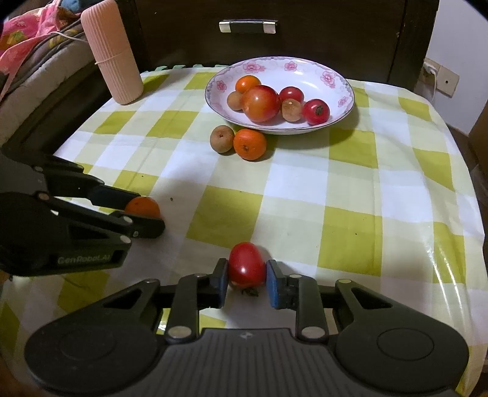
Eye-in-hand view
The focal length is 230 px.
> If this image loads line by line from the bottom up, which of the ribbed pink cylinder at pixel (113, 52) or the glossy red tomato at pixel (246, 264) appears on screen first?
the glossy red tomato
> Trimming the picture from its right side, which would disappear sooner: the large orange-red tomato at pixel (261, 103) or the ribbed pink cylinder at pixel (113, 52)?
the large orange-red tomato
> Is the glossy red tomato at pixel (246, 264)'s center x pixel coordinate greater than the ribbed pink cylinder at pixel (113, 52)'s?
yes
